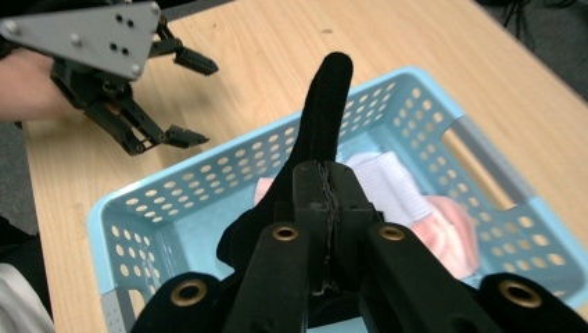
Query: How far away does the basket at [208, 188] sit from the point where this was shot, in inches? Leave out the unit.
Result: 10.4
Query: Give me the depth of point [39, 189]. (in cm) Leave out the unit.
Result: 30.2
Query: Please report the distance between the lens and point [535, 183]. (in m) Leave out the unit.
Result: 0.312
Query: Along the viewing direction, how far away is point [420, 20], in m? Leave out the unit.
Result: 0.405
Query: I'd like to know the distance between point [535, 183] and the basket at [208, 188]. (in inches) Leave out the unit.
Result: 13.1
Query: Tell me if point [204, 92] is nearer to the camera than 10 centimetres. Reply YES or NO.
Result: NO.
